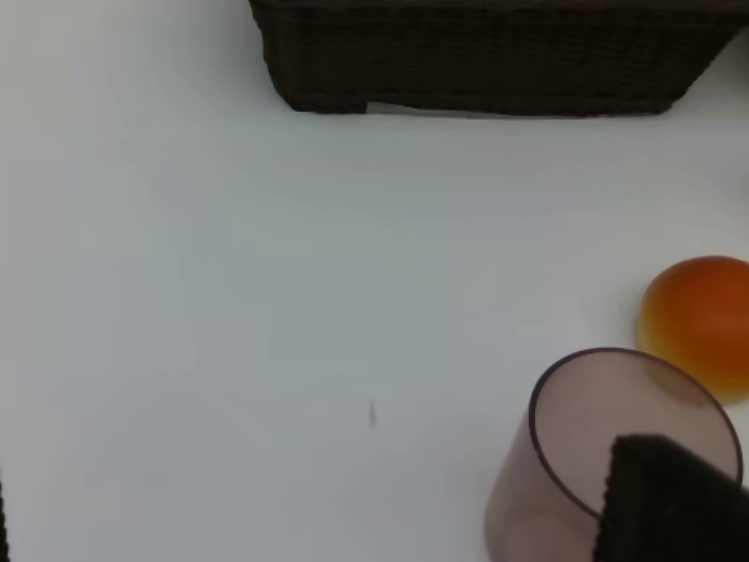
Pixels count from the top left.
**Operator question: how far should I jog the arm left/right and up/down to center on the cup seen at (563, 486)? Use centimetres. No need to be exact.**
right 9 centimetres, down 11 centimetres

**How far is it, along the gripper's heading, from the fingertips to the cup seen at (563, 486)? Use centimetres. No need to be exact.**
14 centimetres

